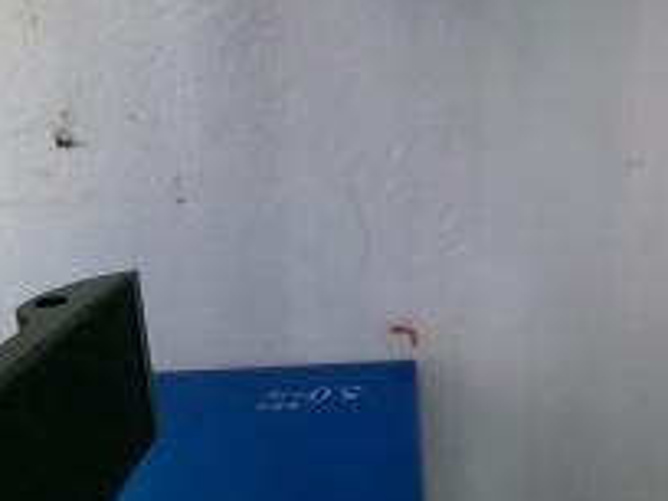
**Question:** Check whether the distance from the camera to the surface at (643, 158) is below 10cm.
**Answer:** No.

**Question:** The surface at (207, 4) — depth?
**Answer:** That's 24.4cm.

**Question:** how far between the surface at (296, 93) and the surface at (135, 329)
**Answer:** About 16.2cm apart.

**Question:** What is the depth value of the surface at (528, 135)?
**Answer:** Somewhere near 24.2cm.

